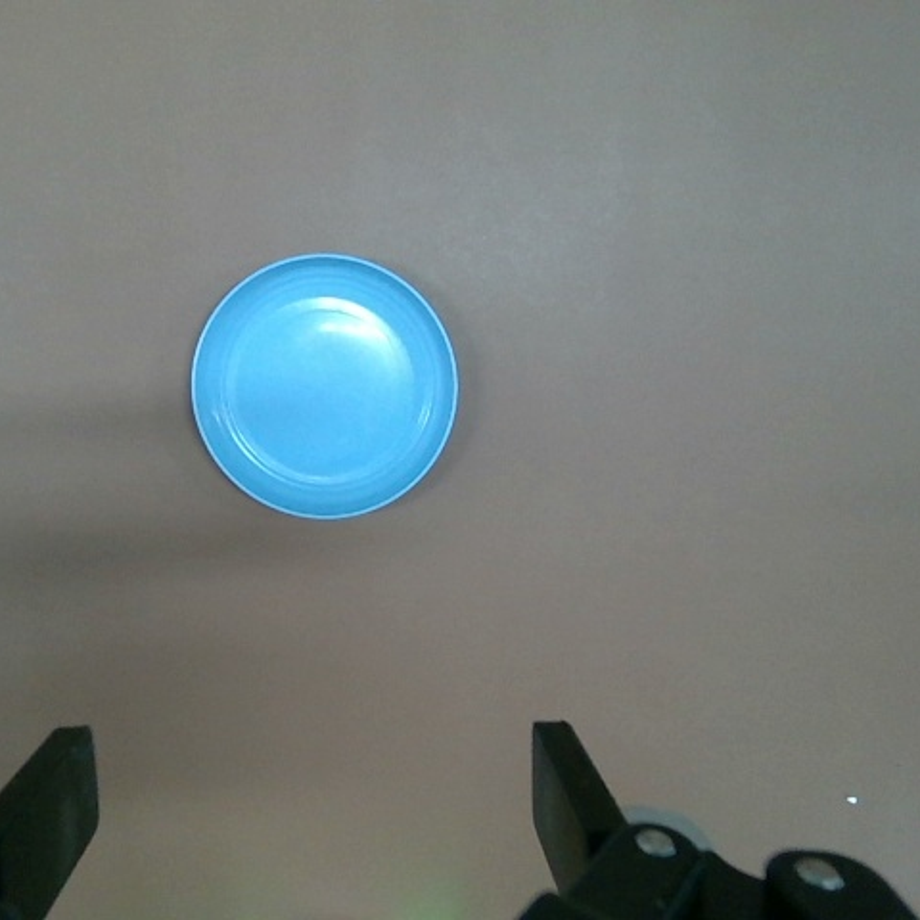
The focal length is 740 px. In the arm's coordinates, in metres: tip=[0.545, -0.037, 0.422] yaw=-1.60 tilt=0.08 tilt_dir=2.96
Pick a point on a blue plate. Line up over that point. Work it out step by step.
Blue plate: at (324, 378)
Going straight down, the gripper lands at: (351, 433)
Gap right in the image ≈ -0.020 m
Gap up in the image ≈ 0.043 m
Image right, in the arm's axes = (cos(yaw), sin(yaw)) = (cos(-1.60), sin(-1.60)) = (-0.029, -1.000)
Image up, in the arm's axes = (-sin(yaw), cos(yaw)) = (1.000, -0.029)
Move = gap right × image right + gap up × image up = -0.020 × (-0.029, -1.000) + 0.043 × (1.000, -0.029) = (0.044, 0.019) m
Target = tip + move = (0.545, -0.037) + (0.044, 0.019) = (0.589, -0.018) m
Distance to move = √(0.044² + 0.019²) = 0.048 m
Lined up to begin with (within 0.02 m)? 0.048 ≥ 0.02, so no
